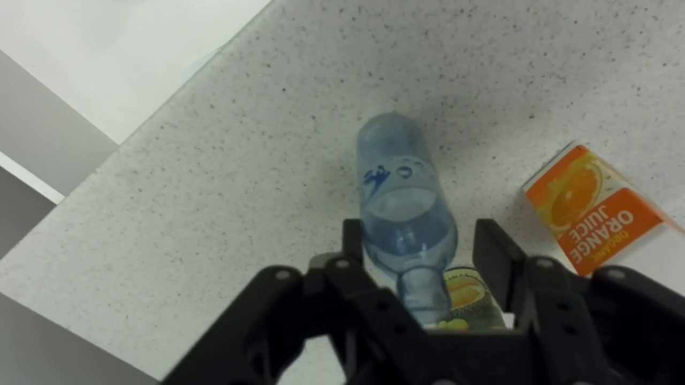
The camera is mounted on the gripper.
Operator: Please tell me the depth of the bottle at (398,182) as seen from the camera.
A: 15.9 cm B: 7.6 cm
Robot: A
Operator: how much further is the spot at (632,116) than the spot at (431,360) from the cam
A: 26.1 cm B: 18.5 cm C: 13.1 cm D: 36.9 cm
Robot: C
Operator: Which has the larger depth value, the spot at (157,322) or the spot at (357,143)?
A: the spot at (357,143) B: the spot at (157,322)
Robot: B
Operator: What's the range from the camera to the spot at (579,313)?
A: 9.3 cm B: 6.3 cm
Robot: A
Operator: How far from the camera would you say the spot at (175,231) is?
A: 25.9 cm B: 13.2 cm
Robot: A
